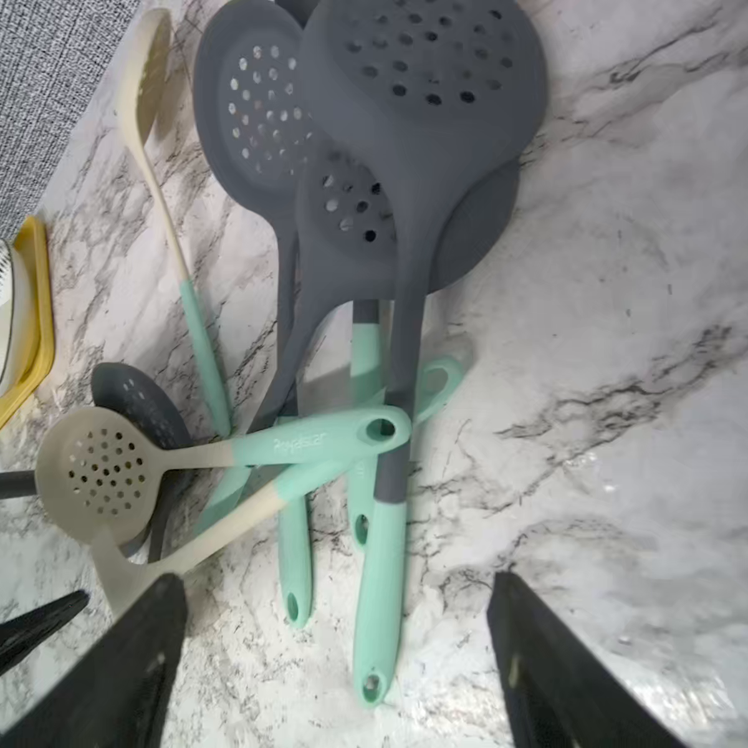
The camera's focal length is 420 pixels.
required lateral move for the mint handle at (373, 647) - Right.
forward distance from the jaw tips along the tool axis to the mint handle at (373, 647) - 6.0 centimeters.
